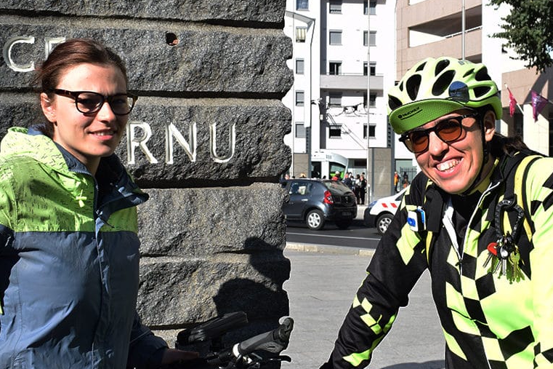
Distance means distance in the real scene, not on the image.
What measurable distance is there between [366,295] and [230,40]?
1.81 metres

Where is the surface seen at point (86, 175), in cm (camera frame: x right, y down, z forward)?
(-57, -3, 258)

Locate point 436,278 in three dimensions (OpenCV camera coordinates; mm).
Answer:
(547, 320, 2930)

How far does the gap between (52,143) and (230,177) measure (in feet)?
6.22

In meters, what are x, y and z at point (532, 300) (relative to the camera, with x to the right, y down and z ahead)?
(0.77, 0.35, 2.60)

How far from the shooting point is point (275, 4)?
4.50 metres

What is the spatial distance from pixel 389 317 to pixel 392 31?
2124 inches

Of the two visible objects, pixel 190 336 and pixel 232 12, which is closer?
pixel 190 336

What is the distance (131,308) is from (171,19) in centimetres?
207

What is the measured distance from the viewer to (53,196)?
2.50m

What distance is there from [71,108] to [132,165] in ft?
5.37

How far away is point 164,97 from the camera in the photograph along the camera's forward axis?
4.34 metres

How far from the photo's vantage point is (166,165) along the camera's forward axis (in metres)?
4.30

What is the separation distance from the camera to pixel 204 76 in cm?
438

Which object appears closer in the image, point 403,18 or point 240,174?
point 240,174

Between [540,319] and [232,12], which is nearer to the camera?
[540,319]

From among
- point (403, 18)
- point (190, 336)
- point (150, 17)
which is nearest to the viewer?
point (190, 336)

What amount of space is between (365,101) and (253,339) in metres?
66.9

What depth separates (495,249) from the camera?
2655 mm

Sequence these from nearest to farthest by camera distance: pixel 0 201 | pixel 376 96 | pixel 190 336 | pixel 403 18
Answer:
pixel 0 201, pixel 190 336, pixel 403 18, pixel 376 96

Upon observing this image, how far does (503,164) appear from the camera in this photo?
278 centimetres

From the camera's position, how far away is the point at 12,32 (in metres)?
4.05

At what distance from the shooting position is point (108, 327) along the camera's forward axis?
2541 mm
